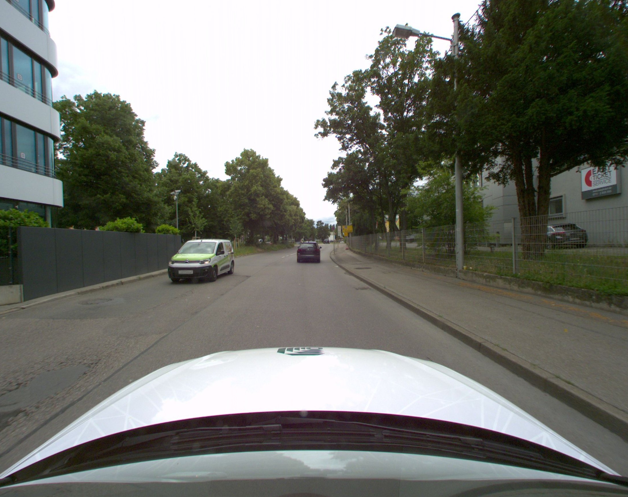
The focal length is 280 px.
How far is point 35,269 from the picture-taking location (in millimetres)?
7083

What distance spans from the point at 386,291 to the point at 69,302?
27.8 ft

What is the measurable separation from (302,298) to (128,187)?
930 inches

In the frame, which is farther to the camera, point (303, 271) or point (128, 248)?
point (303, 271)

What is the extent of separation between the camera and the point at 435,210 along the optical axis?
12199 millimetres

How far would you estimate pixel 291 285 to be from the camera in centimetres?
1019

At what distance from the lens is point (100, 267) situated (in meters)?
9.60

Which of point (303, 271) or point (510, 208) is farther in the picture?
point (510, 208)

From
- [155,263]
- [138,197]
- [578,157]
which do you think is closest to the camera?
[578,157]

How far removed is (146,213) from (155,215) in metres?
1.55

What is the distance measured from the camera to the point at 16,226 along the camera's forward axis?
673 cm

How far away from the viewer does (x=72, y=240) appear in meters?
8.30

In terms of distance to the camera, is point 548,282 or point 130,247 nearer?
point 548,282

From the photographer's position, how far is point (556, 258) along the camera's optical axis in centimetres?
770

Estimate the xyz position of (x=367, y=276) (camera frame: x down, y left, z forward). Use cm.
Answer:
(109, -209, 1142)

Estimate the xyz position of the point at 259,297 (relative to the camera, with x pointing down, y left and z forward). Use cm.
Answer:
(136, 154, 775)

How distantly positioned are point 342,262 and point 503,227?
1260cm

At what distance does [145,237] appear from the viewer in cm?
1264

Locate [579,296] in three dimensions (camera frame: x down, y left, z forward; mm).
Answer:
(869, -4874, 5493)

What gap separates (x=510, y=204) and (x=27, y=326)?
29048mm

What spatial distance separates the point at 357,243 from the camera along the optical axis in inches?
1179

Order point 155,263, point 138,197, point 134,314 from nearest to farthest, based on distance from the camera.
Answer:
point 134,314 < point 155,263 < point 138,197

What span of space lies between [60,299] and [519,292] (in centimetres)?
1173
